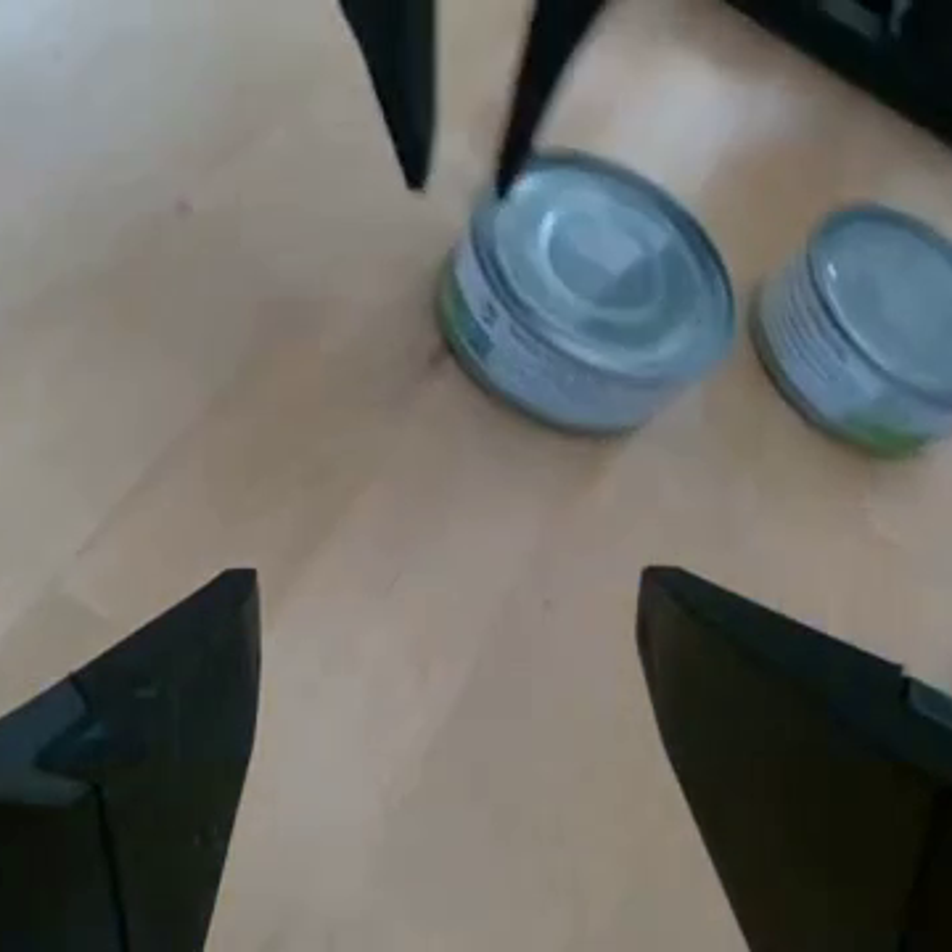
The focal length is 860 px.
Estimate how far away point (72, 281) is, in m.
0.23
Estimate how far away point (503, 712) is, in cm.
20.9
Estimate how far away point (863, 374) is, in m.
0.27
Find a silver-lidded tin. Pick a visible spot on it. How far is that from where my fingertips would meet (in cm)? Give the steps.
Where the fingertips would meet: pixel (444, 619), depth ≈ 10.9 cm
Silver-lidded tin: pixel (588, 321), depth ≈ 23.6 cm
Ahead = object depth - fingertip depth = 23.6 - 10.9 = 12.7 cm
Right of the fingertips ≈ 5.2 cm
Down from the fingertips ≈ -6.0 cm
Straight-line distance = √(ahead² + right² + down²) = √(12.7² + 5.2² + (-6.0)²) = 15.0 cm
